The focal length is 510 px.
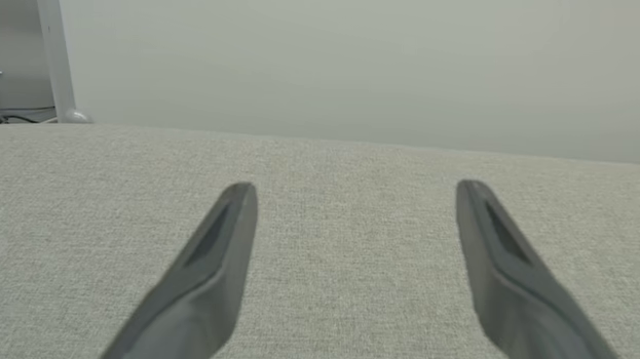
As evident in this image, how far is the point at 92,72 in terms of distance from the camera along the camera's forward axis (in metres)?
0.56

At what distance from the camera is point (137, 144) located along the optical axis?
39.8 centimetres

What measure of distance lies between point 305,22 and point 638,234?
0.38 meters

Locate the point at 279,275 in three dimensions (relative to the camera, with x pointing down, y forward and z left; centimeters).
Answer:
(5.3, 28.3, 2.2)

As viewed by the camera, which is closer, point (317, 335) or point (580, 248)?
point (317, 335)

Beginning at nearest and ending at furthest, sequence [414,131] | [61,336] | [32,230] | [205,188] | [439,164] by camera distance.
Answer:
[61,336] < [32,230] < [205,188] < [439,164] < [414,131]

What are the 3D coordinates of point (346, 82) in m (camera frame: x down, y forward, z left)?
(-0.114, 0.584, -0.032)

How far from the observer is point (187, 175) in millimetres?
362

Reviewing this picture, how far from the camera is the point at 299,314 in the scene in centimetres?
26.1

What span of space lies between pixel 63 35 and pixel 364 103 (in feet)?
1.12

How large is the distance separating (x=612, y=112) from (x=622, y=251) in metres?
0.37

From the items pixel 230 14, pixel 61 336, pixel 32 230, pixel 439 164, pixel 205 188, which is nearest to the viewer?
pixel 61 336

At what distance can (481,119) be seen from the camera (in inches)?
24.45

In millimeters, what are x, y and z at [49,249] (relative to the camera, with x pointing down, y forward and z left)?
(40, 289, 153)

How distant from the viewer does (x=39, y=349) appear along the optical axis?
233mm

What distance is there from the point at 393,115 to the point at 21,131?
0.39 m

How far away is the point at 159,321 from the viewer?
0.08 m

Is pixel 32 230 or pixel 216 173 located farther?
pixel 216 173

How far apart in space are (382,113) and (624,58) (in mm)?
303

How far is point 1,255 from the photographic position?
28.2cm

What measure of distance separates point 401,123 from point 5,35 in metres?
1.52

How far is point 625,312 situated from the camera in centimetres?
28.2

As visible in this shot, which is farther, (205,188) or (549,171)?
(549,171)
